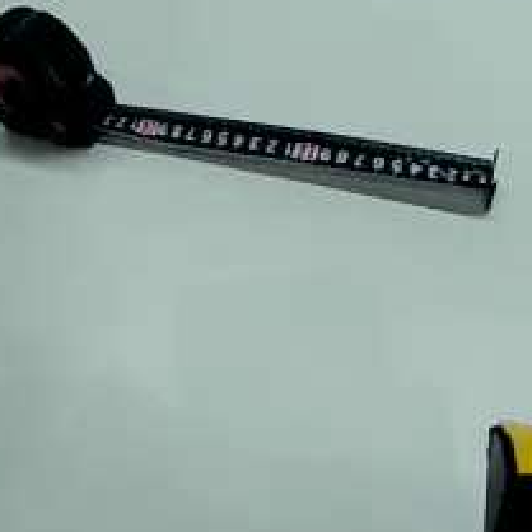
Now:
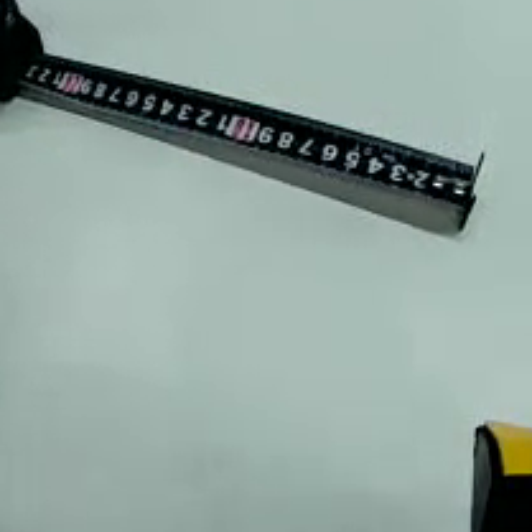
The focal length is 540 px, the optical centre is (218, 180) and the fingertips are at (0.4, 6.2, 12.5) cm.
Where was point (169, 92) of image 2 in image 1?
[240, 128]
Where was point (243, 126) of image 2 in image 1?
[305, 149]
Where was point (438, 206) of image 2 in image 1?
[468, 195]
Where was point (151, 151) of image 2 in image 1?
[222, 178]
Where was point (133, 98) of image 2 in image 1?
[207, 135]
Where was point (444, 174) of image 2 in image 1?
[470, 169]
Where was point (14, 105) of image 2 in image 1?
[94, 150]
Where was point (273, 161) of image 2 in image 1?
[331, 175]
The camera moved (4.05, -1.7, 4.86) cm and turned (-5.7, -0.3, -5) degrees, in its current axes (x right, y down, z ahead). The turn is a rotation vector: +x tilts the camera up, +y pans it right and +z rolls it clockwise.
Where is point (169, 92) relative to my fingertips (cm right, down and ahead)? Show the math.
Match in image 1: (240, 128)
Lens distortion: small
Corrected for the turn = (240, 128) rotated by (5.7, 0.3, 5) degrees = (250, 75)
Parallax in x = 250 − 169 = 81 px
Pixels from centre = 250 − 218 = 32 px
Depth = (focal length × move right − pixels from centre × move ahead) ÷ parallax = (540 × 4.05 − 32 × 4.86) ÷ 81 = (2187 − 155.52) ÷ 81 = 2031.48 ÷ 81 = 25.1 cm
Right of the camera = (x − centre x) × depth ÷ focal length = (169 − 218) × 25.1 ÷ 540 = -2.3 cm
Down from the camera = (y − centre y) × depth ÷ focal length = (92 − 180) × 25.1 ÷ 540 = -4.1 cm
From the fingertips = (right, down, depth) − fingertips = (-2.3, -4.1, 25.1) − (0.4, 6.2, 12.5) = (-2.7, -10.3, 12.6) cm
Is that point where the fingertips would close? no
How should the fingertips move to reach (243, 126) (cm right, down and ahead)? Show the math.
Match in image 1: (305, 149)
Lens distortion: small
Corrected for the turn = (305, 149) rotated by (5.7, 0.3, 5) degrees = (314, 103)
Parallax in x = 314 − 243 = 71 px
Pixels from centre = 314 − 218 = 96 px
Depth = (focal length × move right − pixels from centre × move ahead) ÷ parallax = (540 × 4.05 − 96 × 4.86) ÷ 71 = (2187 − 466.56) ÷ 71 = 1720.44 ÷ 71 = 24.2 cm
Right of the camera = (x − centre x) × depth ÷ focal length = (243 − 218) × 24.2 ÷ 540 = 1.1 cm
Down from the camera = (y − centre y) × depth ÷ focal length = (126 − 180) × 24.2 ÷ 540 = -2.4 cm
From the fingertips = (right, down, depth) − fingertips = (1.1, -2.4, 24.2) − (0.4, 6.2, 12.5) = (0.7, -8.6, 11.7) cm
Is that point where the fingertips would close? no
